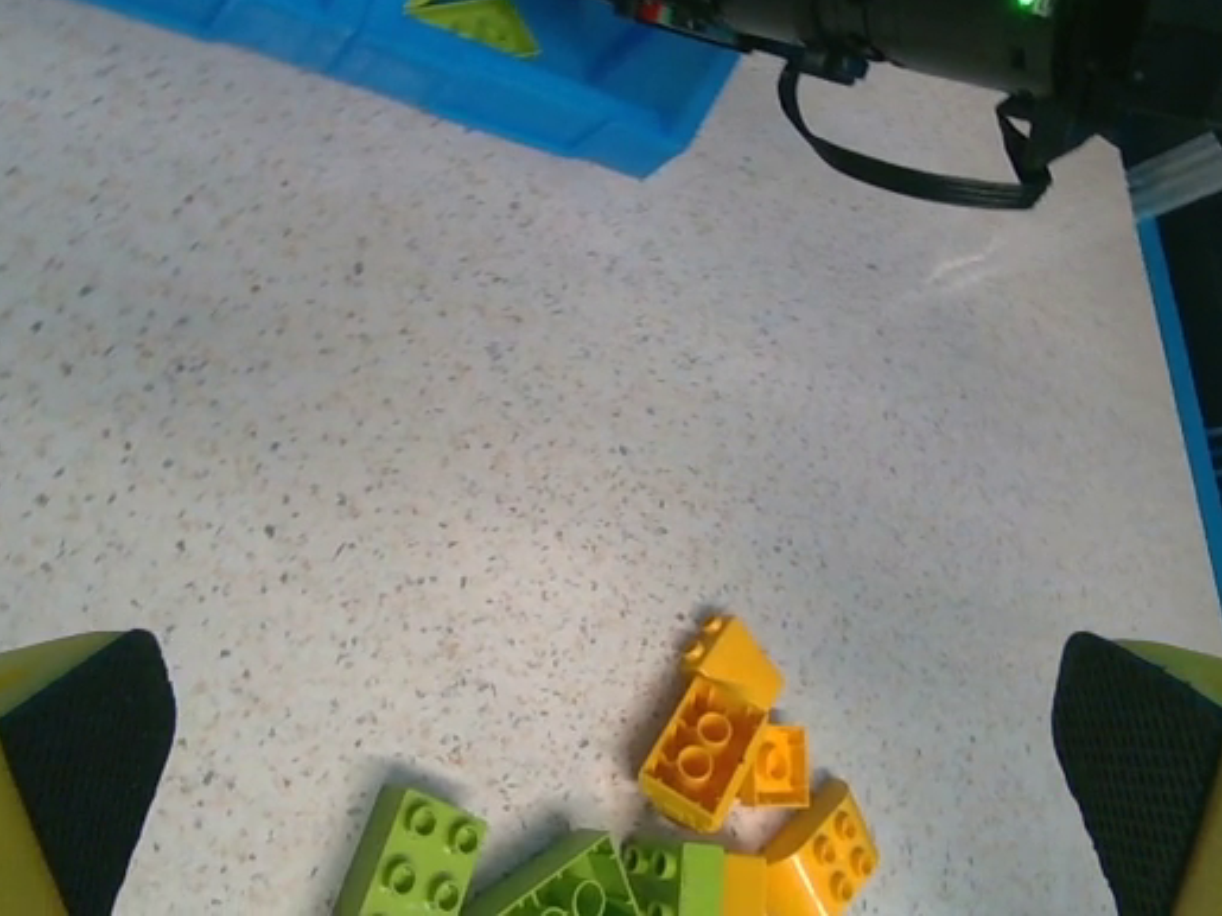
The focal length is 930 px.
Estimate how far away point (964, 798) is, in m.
0.46
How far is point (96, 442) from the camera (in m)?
0.28
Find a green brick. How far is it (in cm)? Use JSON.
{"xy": [418, 850], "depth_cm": 28.0}
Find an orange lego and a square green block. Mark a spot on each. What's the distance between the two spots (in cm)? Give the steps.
Orange lego: at (691, 774), depth ≈ 34.9 cm
Square green block: at (677, 879), depth ≈ 31.8 cm
Offset in the image plane ≈ 2.4 cm
Depth offset = 34.9 - 31.8 = 3.1 cm
Total distance = sqrt(offset in the image plane^2 + depth offset^2) = sqrt(2.4^2 + 3.1^2) = 3.9 cm
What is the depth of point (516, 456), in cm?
37.0
